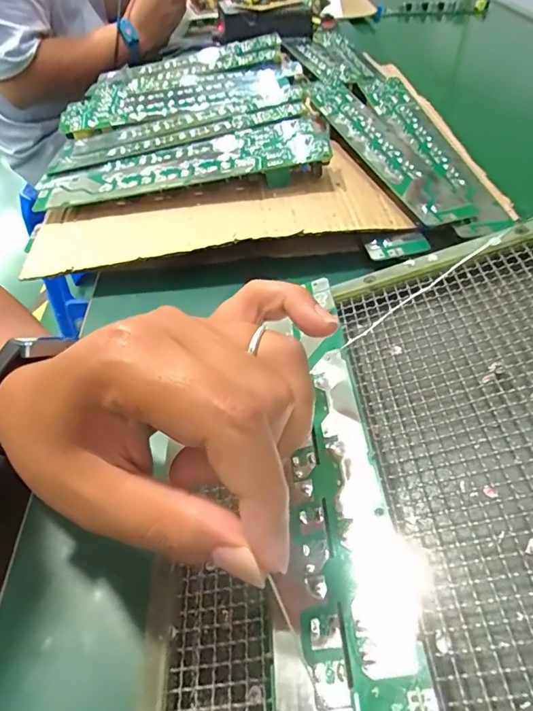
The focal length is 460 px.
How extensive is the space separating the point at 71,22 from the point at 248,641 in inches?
40.52

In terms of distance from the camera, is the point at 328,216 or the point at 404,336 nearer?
the point at 404,336

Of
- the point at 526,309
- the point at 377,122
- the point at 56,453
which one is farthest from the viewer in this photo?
the point at 377,122

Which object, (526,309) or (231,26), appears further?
(231,26)

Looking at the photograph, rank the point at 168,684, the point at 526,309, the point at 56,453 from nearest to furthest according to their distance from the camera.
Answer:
the point at 56,453 → the point at 168,684 → the point at 526,309

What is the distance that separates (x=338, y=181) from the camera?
40.9cm

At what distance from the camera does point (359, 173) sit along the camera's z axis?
42.2 cm

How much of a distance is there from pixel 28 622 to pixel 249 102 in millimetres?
509

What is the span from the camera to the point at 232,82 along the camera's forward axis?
1.841 ft

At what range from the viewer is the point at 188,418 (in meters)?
0.13

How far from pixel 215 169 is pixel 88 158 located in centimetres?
16.9

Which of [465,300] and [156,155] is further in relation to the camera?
[156,155]

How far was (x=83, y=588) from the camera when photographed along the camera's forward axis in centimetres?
22.5

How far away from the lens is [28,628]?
0.705 ft

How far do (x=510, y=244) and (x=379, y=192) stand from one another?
0.574 feet

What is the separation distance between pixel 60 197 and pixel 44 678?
375 mm

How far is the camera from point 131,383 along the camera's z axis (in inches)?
5.27

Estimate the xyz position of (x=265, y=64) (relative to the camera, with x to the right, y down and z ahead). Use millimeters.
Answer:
(-1, -375, 596)

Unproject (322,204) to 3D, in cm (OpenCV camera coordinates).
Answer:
(4.7, -12.7, 39.0)

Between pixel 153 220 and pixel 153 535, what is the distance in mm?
339

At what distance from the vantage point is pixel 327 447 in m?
0.19

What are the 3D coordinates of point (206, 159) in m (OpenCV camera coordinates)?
(-0.056, -0.181, 0.427)

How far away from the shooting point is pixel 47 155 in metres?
0.98
